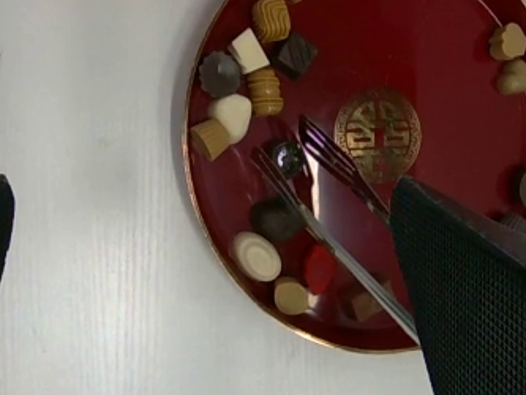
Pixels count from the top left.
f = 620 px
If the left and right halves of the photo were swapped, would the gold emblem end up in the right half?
no

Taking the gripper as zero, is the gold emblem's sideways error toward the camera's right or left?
right

